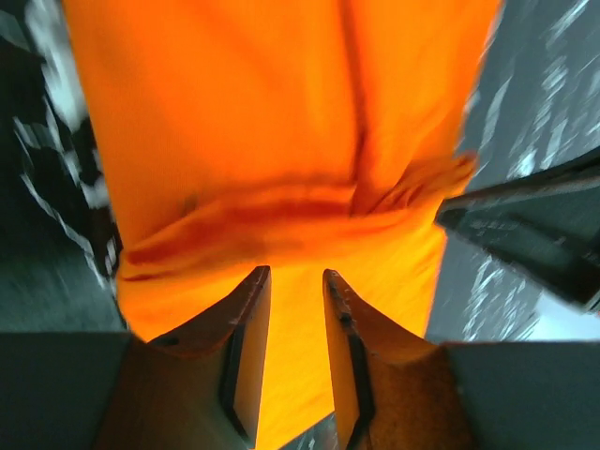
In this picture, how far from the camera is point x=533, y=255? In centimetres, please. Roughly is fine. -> I'd say 18cm.
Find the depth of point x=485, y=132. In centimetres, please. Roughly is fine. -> Around 27cm.
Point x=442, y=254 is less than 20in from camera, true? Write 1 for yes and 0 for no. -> 1
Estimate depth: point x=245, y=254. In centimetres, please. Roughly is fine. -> Its depth is about 16cm.
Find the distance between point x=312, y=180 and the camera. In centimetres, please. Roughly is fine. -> Maybe 17cm.
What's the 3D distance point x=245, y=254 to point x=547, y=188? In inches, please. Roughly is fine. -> Somewhere around 6in.
